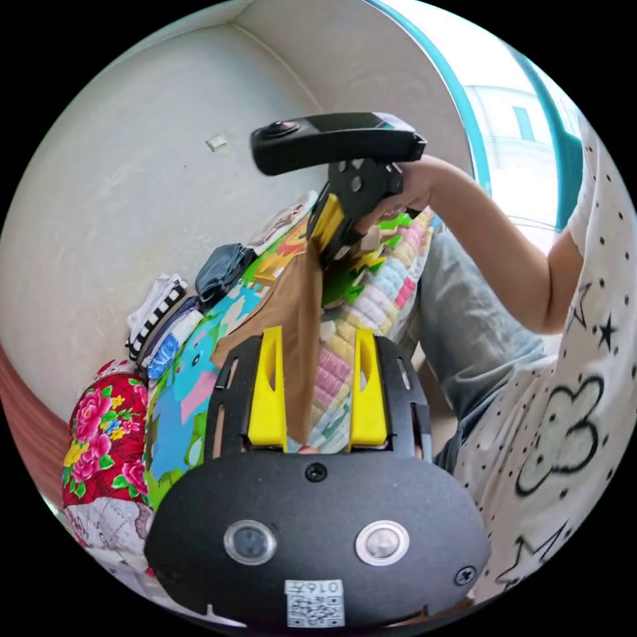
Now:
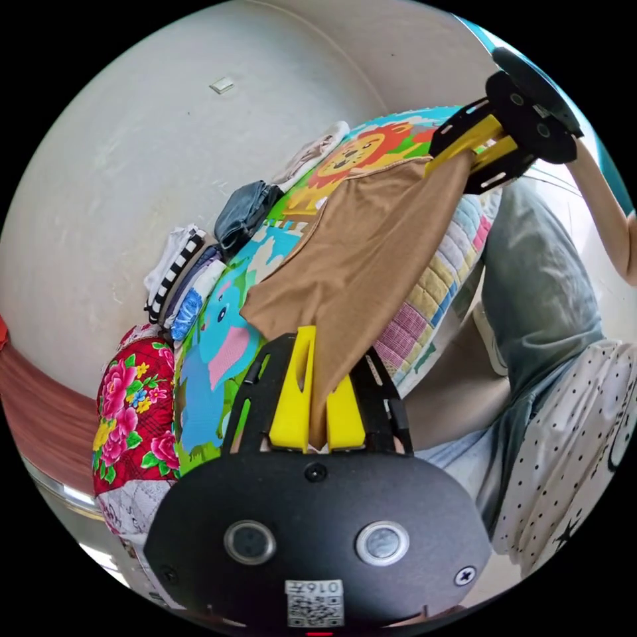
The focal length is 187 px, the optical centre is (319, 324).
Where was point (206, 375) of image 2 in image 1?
[178, 412]
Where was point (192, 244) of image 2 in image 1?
[175, 293]
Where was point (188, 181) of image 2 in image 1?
[177, 233]
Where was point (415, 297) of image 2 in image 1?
[339, 348]
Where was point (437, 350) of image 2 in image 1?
hidden
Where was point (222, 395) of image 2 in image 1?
[191, 427]
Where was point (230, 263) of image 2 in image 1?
[207, 314]
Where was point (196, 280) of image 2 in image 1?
[175, 326]
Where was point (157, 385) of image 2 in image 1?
[131, 417]
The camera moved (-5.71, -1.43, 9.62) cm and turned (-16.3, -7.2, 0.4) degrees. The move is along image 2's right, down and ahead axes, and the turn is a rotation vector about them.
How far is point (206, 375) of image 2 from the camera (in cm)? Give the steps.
Match in image 1: (178, 412)
Lens distortion: too large to triangulate
Depth ≈ 47.4 cm
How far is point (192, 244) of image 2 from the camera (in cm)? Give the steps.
Match in image 1: (175, 293)
Lens distortion: too large to triangulate
Depth ≈ 66.5 cm
